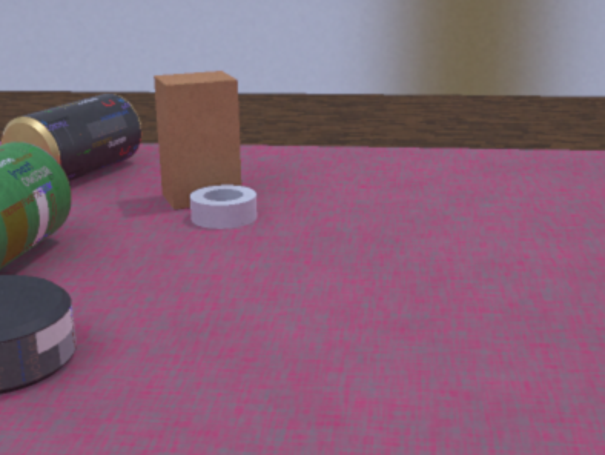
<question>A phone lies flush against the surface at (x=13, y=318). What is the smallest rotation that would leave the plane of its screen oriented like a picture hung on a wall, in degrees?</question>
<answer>89</answer>
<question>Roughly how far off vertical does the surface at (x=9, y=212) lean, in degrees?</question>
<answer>17</answer>
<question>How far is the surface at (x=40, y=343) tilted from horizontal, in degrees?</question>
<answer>90</answer>
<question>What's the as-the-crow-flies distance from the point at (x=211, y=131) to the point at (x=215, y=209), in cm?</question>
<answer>7.5</answer>
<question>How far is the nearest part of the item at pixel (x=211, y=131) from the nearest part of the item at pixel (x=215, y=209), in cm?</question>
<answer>0.8</answer>
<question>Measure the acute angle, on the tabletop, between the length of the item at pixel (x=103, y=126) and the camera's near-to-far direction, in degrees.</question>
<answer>28</answer>
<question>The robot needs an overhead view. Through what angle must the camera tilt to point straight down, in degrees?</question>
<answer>70</answer>
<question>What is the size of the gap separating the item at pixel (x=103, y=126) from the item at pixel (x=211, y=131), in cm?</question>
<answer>7.6</answer>
